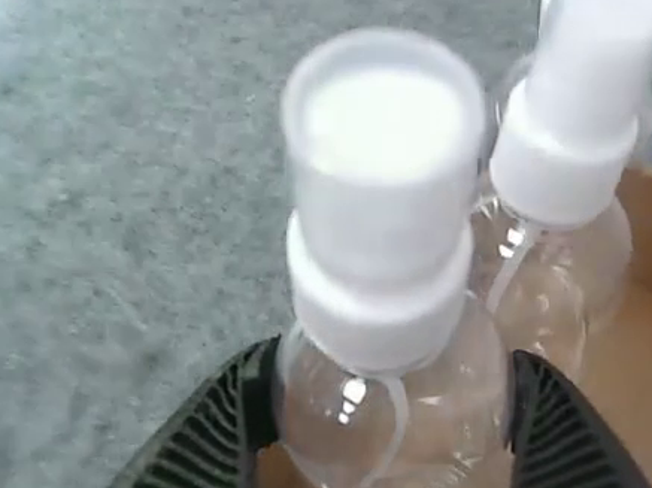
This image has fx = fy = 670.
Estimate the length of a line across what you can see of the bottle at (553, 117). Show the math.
Actual size: about 2.6 cm
Endpoints: (505, 110), (637, 131)
Size in pixels = sqrt((637 - 505)^2 + (131 - 110)^2) = 134 px
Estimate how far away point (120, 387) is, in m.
0.23
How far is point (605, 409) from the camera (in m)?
0.23
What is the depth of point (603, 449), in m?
0.10
